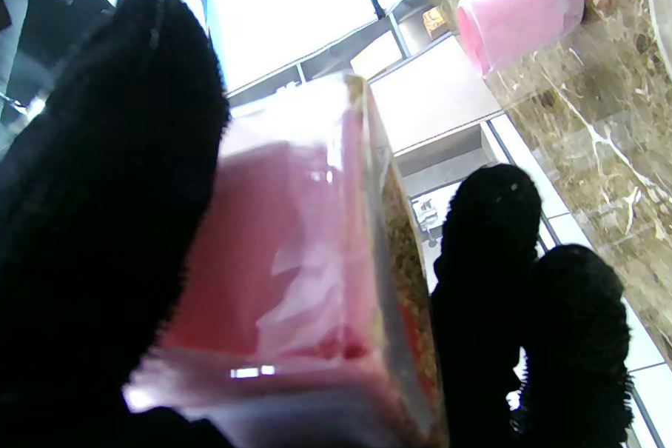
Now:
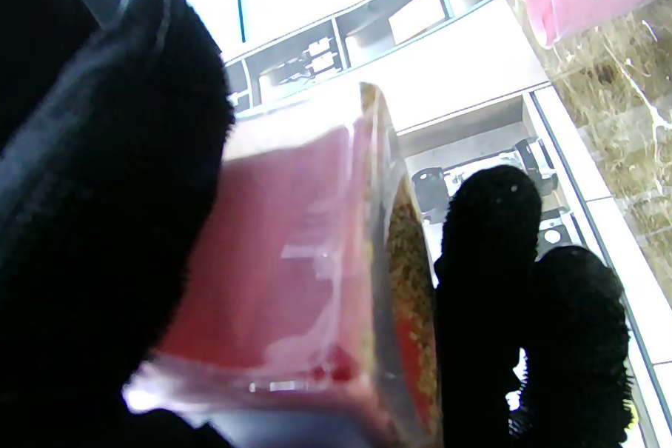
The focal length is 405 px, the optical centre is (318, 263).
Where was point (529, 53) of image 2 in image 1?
[481, 85]
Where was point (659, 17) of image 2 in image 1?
[582, 44]
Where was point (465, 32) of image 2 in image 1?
[422, 70]
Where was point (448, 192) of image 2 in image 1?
[417, 218]
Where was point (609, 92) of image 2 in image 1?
[552, 114]
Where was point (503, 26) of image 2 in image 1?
[456, 62]
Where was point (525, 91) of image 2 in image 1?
[482, 120]
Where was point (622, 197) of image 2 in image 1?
[578, 212]
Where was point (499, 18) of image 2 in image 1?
[452, 56]
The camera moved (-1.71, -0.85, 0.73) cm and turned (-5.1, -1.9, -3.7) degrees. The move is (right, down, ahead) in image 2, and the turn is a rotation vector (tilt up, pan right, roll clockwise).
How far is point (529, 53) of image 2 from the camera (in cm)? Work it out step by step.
In image 1: (481, 85)
Lens distortion: small
Without the rotation = (481, 85) rotated by (5.1, 1.9, 3.7) degrees = (518, 49)
Shift in x = 518 - 529 = -11 px
Pixels from centre = 518 - 318 = 200 px
Depth = (focal length · move right - pixels from centre · move ahead) / shift = (405 · (-1.71) - 200 · 0.73) / (-11) = (-692.55 - 146) / (-11) = -838.55 / (-11) = 76.2 cm
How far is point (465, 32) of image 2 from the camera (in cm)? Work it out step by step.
In image 1: (422, 70)
Lens distortion: small
Without the rotation = (422, 70) rotated by (5.1, 1.9, 3.7) degrees = (456, 30)
Shift in x = 456 - 465 = -9 px, too small to triangulate
Depth by eye ≈ 83.6 cm
